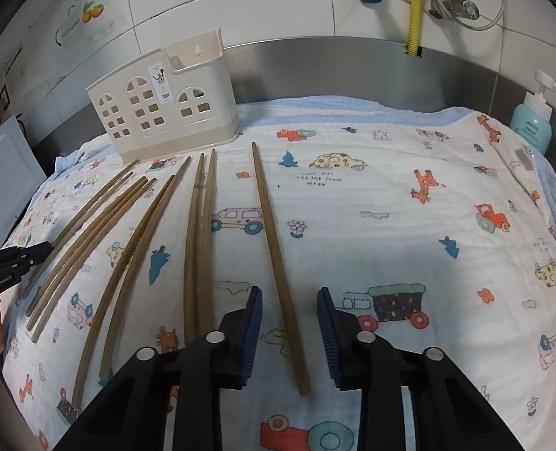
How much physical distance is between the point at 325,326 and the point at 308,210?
3.84 inches

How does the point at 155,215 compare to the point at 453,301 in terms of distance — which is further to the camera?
the point at 155,215

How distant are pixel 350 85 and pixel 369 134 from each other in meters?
0.125

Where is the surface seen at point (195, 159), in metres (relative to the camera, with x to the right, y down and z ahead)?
(-0.096, -0.077, 0.255)

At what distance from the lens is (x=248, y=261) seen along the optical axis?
151 mm

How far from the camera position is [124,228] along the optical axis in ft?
0.638

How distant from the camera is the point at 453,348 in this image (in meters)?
0.089

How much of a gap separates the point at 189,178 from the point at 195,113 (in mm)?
82

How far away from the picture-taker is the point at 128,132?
0.251 metres

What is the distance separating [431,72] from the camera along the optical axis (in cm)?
25.1

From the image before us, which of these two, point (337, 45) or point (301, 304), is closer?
point (301, 304)

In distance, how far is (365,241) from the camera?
147 millimetres

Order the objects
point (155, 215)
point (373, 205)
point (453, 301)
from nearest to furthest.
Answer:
point (453, 301) < point (373, 205) < point (155, 215)

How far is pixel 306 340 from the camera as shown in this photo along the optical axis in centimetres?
11.1

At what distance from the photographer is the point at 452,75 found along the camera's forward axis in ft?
0.791

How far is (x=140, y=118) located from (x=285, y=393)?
0.316m

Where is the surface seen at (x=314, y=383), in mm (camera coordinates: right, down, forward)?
(17, 77, 95)
